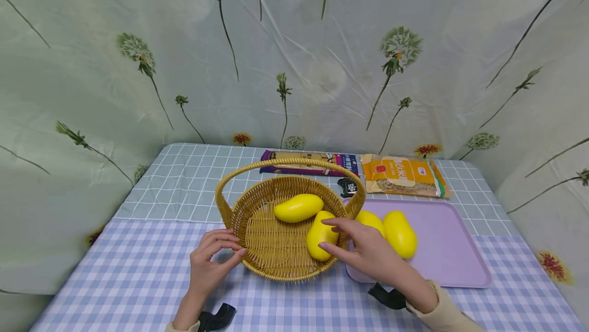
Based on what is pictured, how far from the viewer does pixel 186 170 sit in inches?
25.07

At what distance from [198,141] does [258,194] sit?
0.372 metres

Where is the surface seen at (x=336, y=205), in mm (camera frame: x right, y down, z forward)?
(91, 102, 509)

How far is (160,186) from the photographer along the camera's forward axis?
59.6 cm

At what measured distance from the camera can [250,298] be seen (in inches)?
16.72

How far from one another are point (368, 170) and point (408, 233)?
225 millimetres

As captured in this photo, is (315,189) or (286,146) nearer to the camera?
(315,189)

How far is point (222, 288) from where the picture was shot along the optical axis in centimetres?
43.5

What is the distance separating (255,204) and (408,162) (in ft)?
1.496

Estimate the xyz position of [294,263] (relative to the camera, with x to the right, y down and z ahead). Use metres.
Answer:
(-0.006, 0.231, 0.460)

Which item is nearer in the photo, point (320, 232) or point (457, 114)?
point (320, 232)

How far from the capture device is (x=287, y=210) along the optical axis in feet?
1.664

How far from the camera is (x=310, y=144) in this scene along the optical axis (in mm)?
729

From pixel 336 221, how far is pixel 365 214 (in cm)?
17.6

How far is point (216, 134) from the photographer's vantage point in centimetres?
74.2

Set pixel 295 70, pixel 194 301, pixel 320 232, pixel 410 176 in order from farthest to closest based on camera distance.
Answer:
pixel 410 176
pixel 295 70
pixel 320 232
pixel 194 301

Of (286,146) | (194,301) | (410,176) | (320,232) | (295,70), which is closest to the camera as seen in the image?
(194,301)

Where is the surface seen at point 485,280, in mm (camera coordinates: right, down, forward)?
(389, 262, 444)

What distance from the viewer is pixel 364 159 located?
26.52 inches

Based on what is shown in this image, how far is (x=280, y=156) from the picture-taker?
0.650 metres

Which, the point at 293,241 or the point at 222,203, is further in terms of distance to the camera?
the point at 293,241

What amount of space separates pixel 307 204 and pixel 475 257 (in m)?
0.391

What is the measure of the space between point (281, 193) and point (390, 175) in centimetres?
31.2
